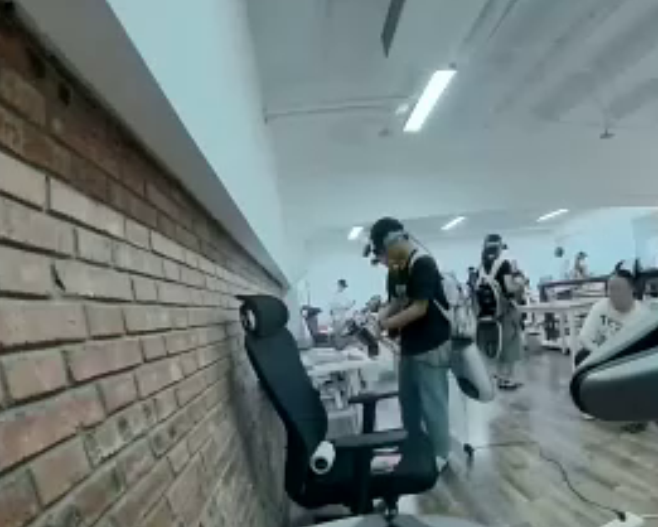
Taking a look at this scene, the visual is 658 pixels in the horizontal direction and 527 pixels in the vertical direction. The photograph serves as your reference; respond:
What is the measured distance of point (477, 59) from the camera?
3278mm

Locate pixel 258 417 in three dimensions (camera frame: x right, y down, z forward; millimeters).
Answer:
(-339, 702, 1666)

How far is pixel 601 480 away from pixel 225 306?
197.2cm

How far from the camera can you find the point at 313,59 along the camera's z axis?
303.1 centimetres

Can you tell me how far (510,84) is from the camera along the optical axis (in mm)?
3640

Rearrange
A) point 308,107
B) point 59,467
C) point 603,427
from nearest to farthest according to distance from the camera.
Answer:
point 59,467
point 603,427
point 308,107

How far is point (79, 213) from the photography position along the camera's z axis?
56.2 centimetres

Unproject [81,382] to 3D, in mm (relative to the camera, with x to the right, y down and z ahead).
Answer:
(-350, 153, 477)

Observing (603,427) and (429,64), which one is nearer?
(603,427)

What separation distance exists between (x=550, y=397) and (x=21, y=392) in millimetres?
3480

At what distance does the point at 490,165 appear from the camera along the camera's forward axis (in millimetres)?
4380

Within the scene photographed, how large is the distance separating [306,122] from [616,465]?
375.4 cm

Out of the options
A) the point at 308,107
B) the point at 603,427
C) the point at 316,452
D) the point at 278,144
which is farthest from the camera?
the point at 278,144

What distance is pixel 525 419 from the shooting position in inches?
96.86

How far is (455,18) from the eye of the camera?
2.152 m

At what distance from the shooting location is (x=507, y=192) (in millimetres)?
4396

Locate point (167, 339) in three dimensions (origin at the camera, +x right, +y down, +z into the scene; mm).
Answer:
(-370, 163, 835)

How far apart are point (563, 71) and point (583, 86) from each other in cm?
39.3

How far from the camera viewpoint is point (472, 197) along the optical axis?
4.432m

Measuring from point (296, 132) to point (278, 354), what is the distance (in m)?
3.063

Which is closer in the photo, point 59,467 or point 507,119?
point 59,467

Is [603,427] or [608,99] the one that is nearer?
[603,427]

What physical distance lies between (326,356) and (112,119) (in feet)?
5.621
